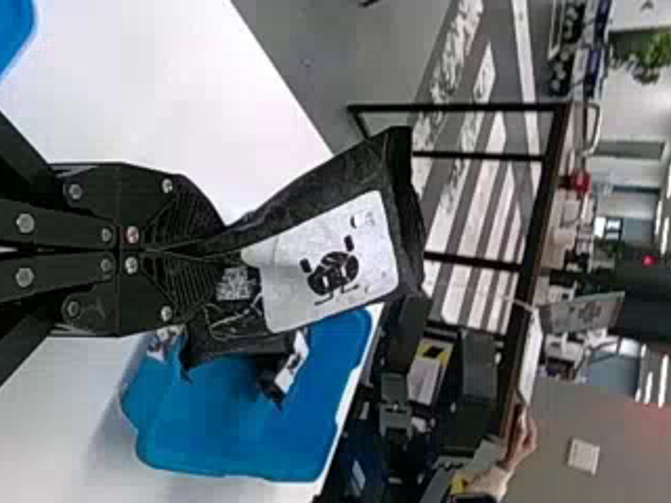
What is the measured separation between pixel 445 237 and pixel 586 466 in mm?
1875

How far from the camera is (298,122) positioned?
23.14 inches

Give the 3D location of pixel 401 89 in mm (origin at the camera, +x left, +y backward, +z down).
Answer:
(-379, -2567, -930)

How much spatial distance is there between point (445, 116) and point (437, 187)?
1.709 ft

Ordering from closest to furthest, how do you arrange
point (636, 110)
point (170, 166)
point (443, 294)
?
point (170, 166), point (443, 294), point (636, 110)

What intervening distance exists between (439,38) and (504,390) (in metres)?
2.49

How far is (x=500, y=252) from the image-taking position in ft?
17.49

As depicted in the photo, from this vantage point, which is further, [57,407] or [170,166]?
[170,166]

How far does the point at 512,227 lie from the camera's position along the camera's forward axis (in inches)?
227.88

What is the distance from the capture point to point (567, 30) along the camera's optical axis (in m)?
7.46

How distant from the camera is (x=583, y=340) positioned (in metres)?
8.57

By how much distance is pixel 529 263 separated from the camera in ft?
4.54

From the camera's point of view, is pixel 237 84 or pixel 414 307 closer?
pixel 414 307

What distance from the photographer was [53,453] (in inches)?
14.92

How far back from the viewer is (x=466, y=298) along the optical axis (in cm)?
436.8

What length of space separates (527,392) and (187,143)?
1.35 m

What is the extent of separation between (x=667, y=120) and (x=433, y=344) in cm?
828.5

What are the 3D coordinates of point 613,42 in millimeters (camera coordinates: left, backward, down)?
(-5172, -8042, -3897)

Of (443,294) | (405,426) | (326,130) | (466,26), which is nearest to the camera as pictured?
(405,426)

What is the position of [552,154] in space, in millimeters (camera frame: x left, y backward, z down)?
(-741, -1497, -333)

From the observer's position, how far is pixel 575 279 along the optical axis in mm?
1630

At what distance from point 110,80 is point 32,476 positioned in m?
0.32
